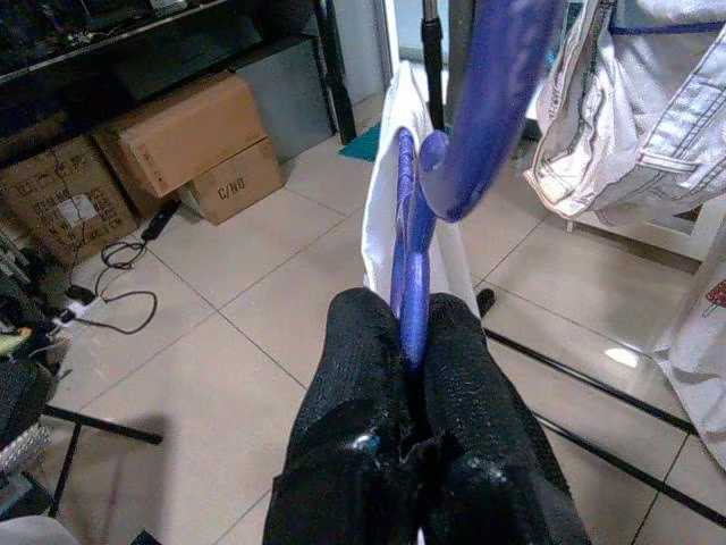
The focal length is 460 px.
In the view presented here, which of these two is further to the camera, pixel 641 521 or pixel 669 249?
pixel 669 249

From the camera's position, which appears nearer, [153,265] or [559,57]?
[559,57]

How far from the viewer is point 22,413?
0.750 m

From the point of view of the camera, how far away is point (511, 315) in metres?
1.076

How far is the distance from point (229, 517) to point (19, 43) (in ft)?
4.083

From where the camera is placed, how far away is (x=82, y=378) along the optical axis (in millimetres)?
1196

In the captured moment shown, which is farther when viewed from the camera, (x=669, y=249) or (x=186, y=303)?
(x=186, y=303)

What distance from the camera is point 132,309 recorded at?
1346 mm

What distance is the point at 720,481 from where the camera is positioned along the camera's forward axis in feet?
2.498

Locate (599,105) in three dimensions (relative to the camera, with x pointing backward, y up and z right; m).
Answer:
(-0.545, 0.195, 0.283)

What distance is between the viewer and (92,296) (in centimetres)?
142.1

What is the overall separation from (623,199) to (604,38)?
19.9 centimetres

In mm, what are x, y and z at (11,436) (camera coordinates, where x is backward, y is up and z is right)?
(-717, -268, -558)

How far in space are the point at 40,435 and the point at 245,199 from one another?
1141 mm

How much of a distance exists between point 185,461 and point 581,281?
1001 millimetres

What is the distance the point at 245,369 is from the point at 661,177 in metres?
0.946

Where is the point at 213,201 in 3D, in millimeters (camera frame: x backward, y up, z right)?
(-1525, 219, -504)

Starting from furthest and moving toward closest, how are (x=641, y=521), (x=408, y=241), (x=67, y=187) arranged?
(x=67, y=187)
(x=641, y=521)
(x=408, y=241)

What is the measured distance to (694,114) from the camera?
365mm

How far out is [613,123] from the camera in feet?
1.739

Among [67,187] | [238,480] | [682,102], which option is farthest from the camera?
[67,187]

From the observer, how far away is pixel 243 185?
1.562 meters

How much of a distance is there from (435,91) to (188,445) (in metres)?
0.873
